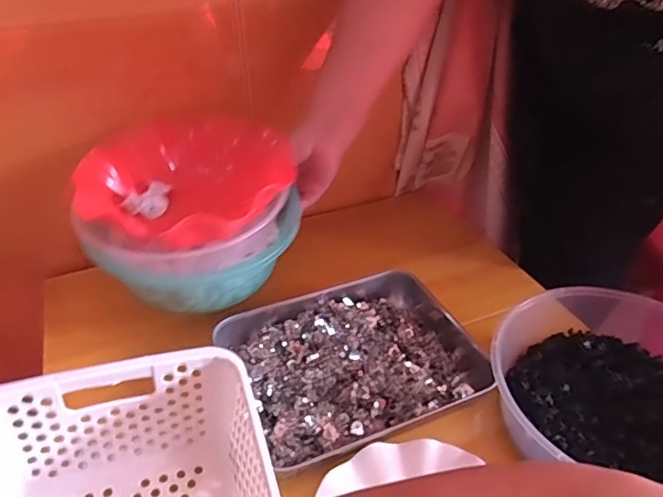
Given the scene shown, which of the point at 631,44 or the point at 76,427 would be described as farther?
the point at 631,44

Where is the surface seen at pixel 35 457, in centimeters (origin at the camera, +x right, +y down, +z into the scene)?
(-24.1, 17.0, 43.0)

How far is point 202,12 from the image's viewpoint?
2.066ft

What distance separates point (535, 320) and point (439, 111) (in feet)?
1.147

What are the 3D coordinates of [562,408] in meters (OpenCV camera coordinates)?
(0.226, 0.157, 0.519)

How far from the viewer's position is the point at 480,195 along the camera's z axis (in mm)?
847

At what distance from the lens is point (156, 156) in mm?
647

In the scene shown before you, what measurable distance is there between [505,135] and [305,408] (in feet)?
1.590

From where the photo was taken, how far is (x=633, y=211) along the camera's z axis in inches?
26.69

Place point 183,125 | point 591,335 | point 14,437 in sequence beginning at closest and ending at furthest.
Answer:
point 14,437, point 591,335, point 183,125

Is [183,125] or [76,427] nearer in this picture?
[76,427]

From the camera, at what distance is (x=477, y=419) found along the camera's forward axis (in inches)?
21.68

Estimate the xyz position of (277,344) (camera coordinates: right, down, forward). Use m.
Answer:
(-0.058, 0.103, 0.571)

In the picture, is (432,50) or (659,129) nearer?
(659,129)

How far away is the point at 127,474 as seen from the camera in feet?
1.503

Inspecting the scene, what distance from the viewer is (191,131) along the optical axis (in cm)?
64.6

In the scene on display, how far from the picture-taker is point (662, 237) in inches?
41.13

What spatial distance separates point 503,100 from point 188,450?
23.41 inches

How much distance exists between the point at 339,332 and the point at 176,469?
0.697ft

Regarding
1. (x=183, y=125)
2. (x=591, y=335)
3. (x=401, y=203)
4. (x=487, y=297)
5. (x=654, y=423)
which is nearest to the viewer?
(x=654, y=423)

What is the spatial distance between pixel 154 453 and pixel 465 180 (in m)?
0.606

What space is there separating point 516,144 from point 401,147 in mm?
174

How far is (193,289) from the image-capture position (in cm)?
56.0
